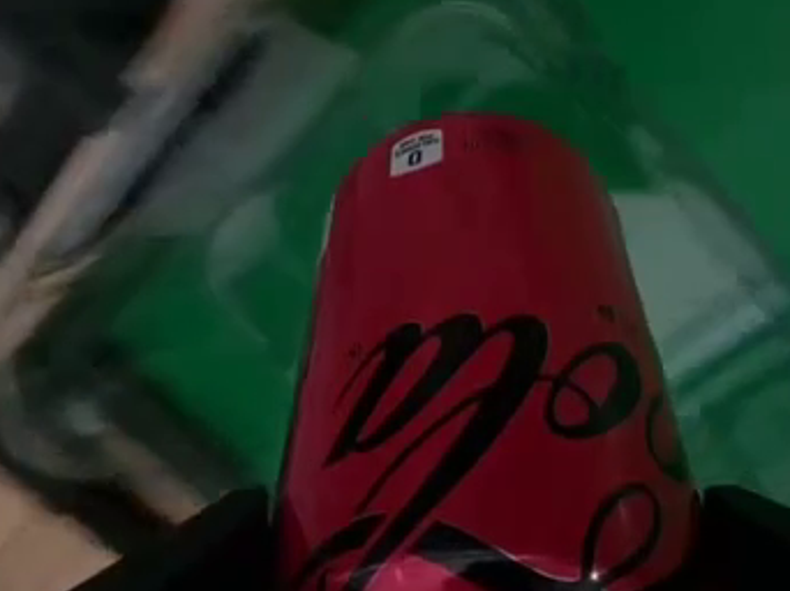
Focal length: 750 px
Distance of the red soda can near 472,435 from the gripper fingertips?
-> 2.8 centimetres
